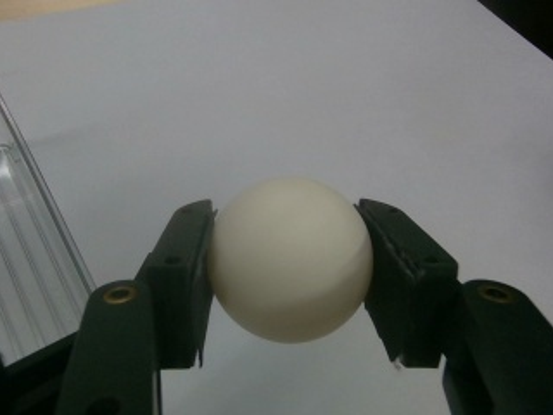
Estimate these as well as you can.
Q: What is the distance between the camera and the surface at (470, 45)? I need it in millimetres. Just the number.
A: 446
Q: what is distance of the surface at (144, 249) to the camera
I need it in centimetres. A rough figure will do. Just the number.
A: 22
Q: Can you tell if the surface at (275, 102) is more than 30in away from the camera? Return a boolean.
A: false
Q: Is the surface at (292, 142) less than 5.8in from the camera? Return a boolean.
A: false
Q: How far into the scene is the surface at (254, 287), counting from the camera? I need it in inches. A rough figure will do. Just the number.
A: 3
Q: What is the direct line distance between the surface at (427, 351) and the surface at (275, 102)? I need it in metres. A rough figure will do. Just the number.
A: 0.26
